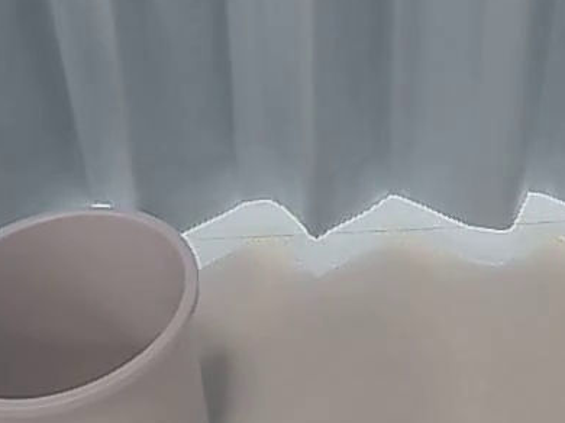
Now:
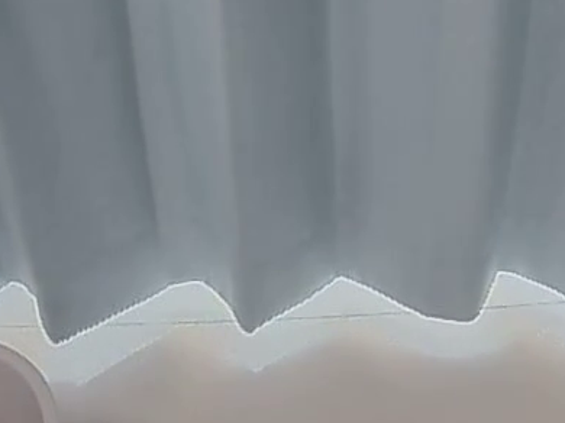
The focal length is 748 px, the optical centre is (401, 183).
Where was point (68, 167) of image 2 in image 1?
[169, 90]
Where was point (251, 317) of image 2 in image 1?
[318, 225]
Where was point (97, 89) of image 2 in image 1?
[197, 24]
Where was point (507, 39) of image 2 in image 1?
out of view
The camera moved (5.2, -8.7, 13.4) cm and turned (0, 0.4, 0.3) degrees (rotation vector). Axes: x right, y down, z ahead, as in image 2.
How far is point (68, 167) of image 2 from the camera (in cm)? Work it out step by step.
Match in image 1: (169, 90)
Lens distortion: too large to triangulate
Estimated depth ≈ 68.2 cm
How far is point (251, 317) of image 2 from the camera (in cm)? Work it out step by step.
Match in image 1: (318, 225)
Lens distortion: small
With the camera's turn undone = (318, 225) rotated by (0, -0.4, -0.3) degrees = (313, 225)
Shift in y = 225 - 317 = -92 px
Pixels from centre = 225 - 183 = 42 px
Depth = (focal length · move down - pixels from centre · move ahead) / shift = (748 · (-8.7) - 42 · 13.4) / (-92) = (-6507.6 - 562.8) / (-92) = -7070.4 / (-92) = 76.9 cm
